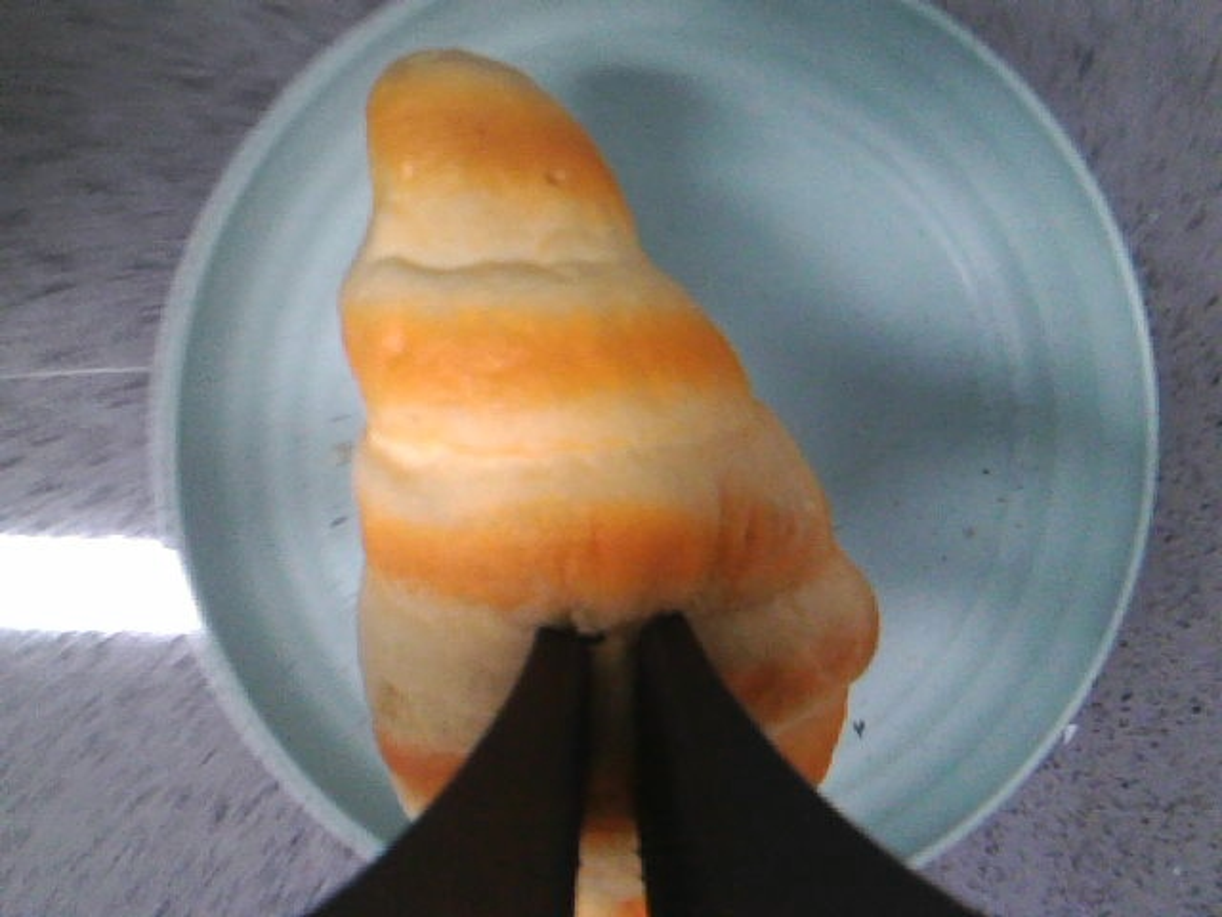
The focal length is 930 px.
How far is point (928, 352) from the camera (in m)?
0.227
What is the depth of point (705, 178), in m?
0.214
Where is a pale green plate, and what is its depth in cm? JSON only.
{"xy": [871, 205], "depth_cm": 22.0}
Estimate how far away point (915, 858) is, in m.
0.209
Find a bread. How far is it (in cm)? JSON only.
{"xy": [575, 463], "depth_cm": 11.1}
